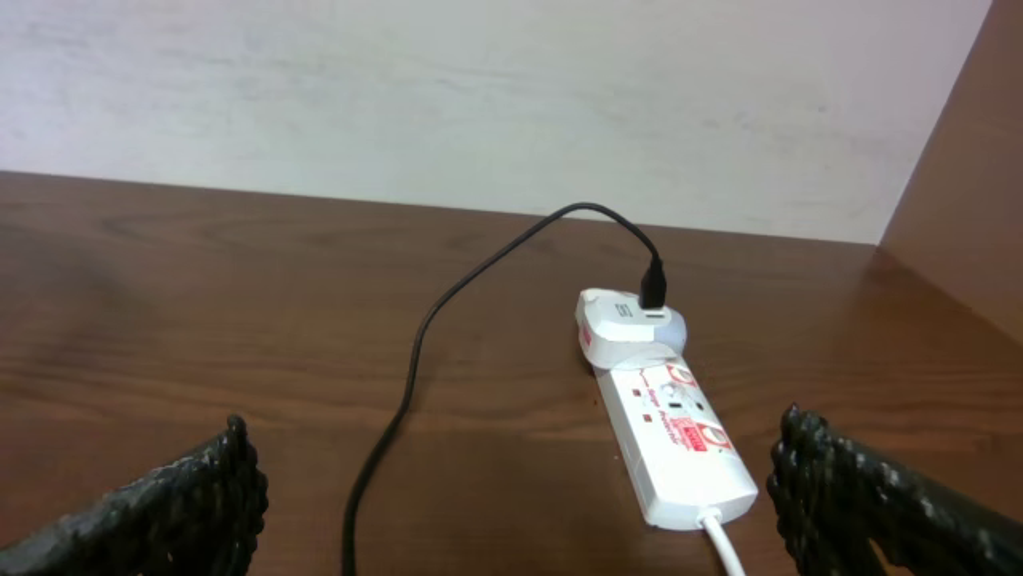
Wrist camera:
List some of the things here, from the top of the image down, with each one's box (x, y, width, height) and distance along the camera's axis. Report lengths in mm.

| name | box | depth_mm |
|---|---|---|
| black USB cable | [342, 203, 325, 373] | 345 |
| white USB charger | [575, 290, 183, 284] | 284 |
| white power strip | [598, 358, 160, 172] | 283 |

